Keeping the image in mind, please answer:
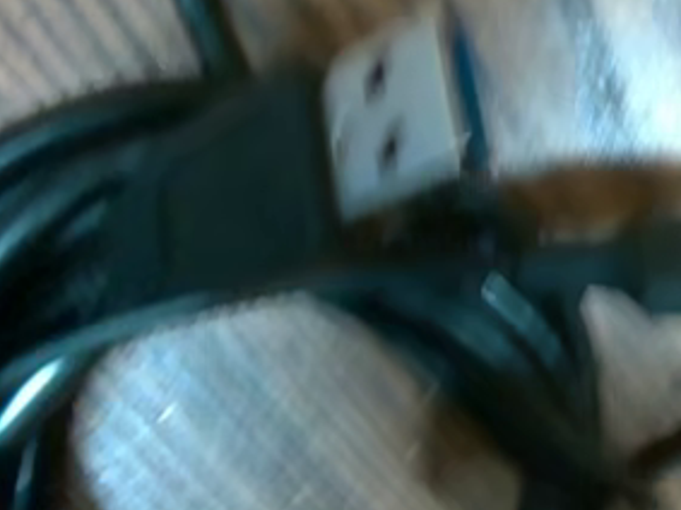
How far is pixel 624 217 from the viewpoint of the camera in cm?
10.2

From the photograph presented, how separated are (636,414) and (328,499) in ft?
0.153

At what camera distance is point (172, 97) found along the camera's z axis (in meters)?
0.102

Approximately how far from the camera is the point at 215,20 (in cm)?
10.1

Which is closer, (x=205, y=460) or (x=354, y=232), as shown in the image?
(x=354, y=232)

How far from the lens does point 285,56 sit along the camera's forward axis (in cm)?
10.2

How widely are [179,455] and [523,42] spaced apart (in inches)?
2.91

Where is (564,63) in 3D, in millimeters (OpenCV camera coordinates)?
(29, -25, 99)

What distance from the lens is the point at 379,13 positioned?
0.327 ft

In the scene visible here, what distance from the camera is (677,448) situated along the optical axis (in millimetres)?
108

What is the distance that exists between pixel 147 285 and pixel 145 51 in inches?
1.25

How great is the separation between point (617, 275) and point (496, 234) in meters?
0.016

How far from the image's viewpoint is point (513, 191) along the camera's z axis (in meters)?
0.103

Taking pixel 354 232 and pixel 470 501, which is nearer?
pixel 354 232

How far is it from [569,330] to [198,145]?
48mm

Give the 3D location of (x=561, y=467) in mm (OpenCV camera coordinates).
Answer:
(29, 28, 97)

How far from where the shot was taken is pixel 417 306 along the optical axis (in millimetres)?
92

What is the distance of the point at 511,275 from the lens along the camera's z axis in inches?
3.57

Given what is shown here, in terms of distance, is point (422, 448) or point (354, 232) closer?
point (354, 232)

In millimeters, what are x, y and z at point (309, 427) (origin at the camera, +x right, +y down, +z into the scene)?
(-4, 24, 113)
